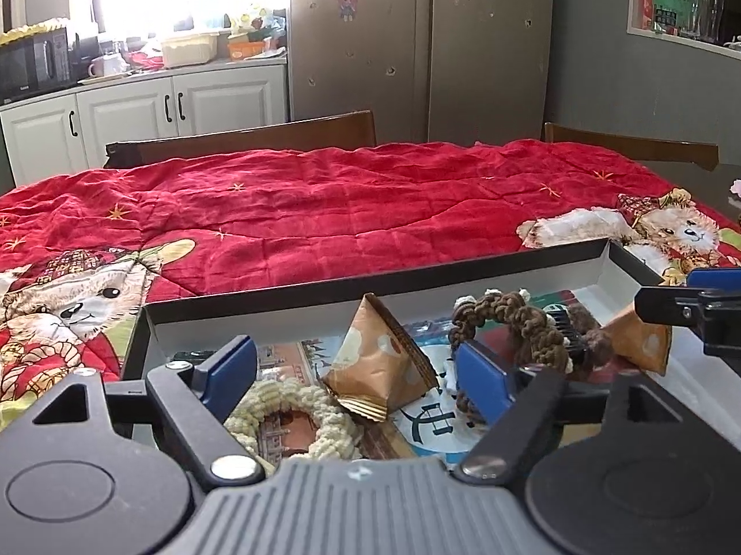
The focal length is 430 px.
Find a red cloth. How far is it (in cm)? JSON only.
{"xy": [268, 219], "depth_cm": 38.9}
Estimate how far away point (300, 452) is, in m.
0.175
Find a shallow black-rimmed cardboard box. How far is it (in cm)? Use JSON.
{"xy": [303, 317], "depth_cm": 23.9}
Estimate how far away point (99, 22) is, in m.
1.670
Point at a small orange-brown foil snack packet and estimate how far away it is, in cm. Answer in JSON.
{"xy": [380, 369], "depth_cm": 17.8}
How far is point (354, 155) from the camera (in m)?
0.512
